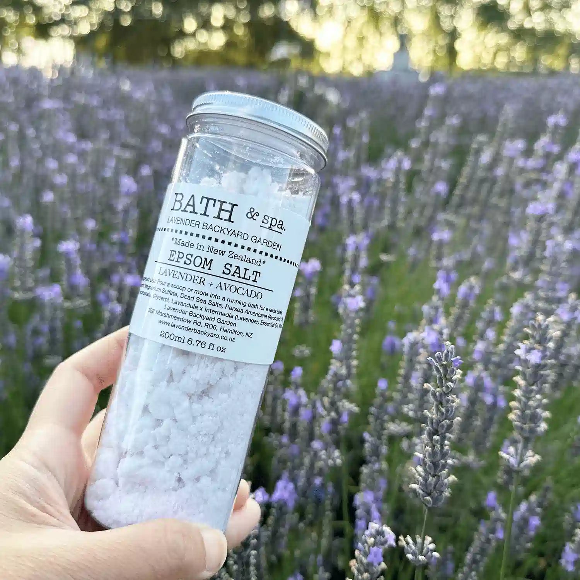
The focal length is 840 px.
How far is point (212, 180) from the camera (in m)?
0.280
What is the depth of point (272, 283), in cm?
27.9
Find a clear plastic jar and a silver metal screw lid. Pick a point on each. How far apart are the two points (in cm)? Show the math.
Clear plastic jar: at (206, 315), depth ~ 27.2 cm
Silver metal screw lid: at (261, 116), depth ~ 27.9 cm
Gap in the image plane ~ 6.8 cm
Depth gap = 27.9 - 27.2 = 0.7 cm
Total distance = sqrt(gap in the image plane**2 + depth gap**2) = sqrt(6.8**2 + 0.7**2) = 6.8 cm
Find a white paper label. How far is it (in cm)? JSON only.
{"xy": [220, 273], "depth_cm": 27.1}
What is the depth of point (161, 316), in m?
0.276
